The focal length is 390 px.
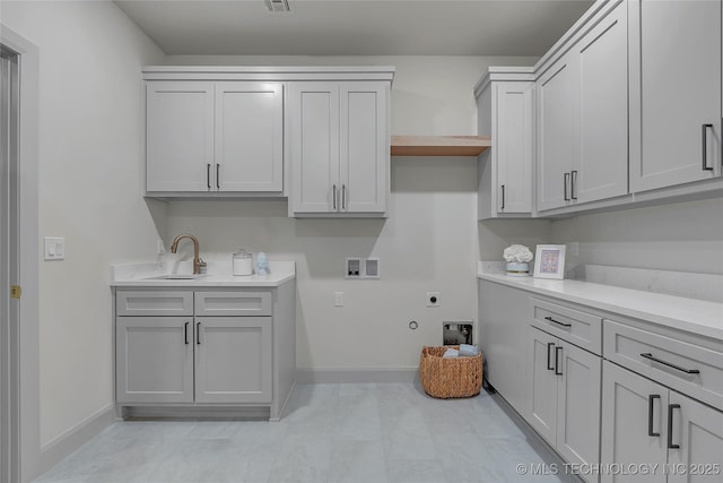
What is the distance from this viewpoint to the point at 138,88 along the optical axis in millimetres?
2795

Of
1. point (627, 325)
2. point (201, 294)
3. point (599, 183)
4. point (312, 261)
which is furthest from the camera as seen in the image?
point (312, 261)

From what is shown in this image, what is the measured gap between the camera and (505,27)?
110 inches

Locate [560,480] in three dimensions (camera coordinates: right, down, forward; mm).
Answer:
(972, 1162, 1909)

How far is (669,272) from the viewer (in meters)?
2.00

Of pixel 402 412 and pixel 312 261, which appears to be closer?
pixel 402 412

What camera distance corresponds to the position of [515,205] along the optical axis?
2.86 meters

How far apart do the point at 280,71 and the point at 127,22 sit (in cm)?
105

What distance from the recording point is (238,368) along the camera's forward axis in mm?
2479

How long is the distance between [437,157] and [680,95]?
1.79 m

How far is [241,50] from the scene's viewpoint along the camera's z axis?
312 centimetres

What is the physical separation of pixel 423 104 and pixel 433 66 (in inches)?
12.9

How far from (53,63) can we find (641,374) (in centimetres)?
298

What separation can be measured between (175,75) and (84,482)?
8.29 feet

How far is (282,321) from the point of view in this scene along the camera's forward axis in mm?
2682

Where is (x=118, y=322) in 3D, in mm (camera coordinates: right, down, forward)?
(-1544, 516, 2484)

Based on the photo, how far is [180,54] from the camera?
3.20 m

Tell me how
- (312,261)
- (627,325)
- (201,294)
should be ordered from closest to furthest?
1. (627,325)
2. (201,294)
3. (312,261)

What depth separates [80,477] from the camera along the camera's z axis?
1.90 m

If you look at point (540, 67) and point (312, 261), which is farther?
point (312, 261)

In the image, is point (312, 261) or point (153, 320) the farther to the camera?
point (312, 261)

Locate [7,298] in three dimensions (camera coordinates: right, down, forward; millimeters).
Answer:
(-1646, 263, 1820)

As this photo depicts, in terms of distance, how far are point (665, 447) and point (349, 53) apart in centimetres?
310
